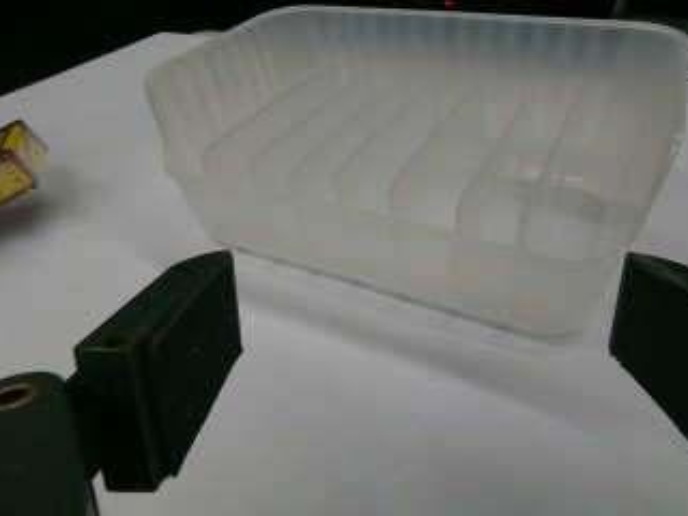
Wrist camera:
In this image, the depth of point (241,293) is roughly 244mm.
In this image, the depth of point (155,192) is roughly 330mm.
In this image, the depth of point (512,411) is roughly 174mm.
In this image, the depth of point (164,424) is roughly 69mm.
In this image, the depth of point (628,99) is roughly 230mm.
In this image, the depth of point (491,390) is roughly 182mm.
